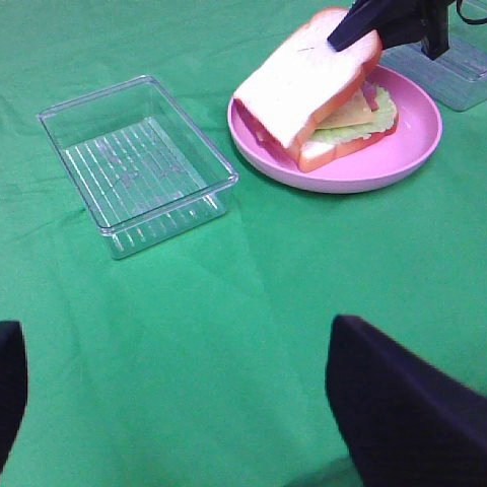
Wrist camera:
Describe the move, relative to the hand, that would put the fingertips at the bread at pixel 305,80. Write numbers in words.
One hundred thirty-two millimetres to the right / twenty-seven millimetres up / three hundred ninety-six millimetres forward

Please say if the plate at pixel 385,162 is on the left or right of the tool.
Right

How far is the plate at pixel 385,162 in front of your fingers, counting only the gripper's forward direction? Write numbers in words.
Three hundred eighty-three millimetres

